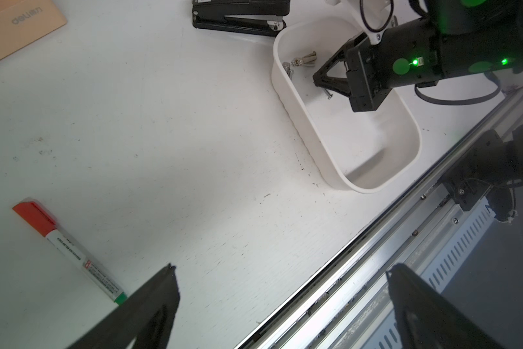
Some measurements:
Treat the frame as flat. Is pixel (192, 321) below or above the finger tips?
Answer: Below.
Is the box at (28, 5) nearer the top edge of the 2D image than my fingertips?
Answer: Yes.
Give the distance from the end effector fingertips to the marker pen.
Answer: About 0.297 metres.
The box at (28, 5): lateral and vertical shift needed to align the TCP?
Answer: 0.290 metres to the left, 0.115 metres up.
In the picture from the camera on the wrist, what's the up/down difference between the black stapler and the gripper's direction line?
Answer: 0.116 metres up.
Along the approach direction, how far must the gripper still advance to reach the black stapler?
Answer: About 0.332 metres.
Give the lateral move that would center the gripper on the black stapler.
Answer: 0.053 metres to the left.
